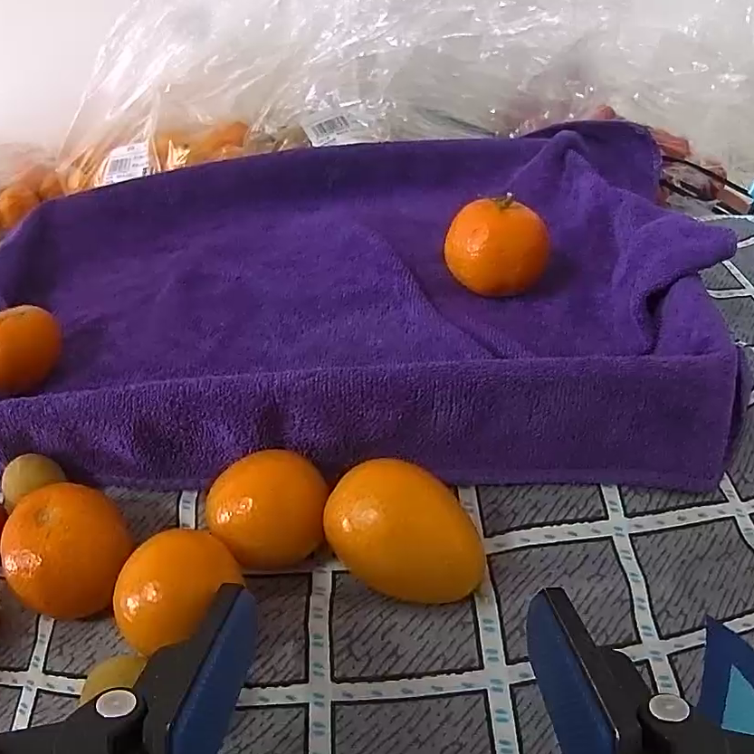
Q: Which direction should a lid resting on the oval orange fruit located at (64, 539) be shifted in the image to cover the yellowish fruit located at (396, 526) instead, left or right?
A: right
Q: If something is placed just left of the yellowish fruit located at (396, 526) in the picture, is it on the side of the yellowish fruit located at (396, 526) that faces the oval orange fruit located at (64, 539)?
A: yes
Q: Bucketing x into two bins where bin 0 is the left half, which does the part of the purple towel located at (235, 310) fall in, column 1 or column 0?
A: column 0
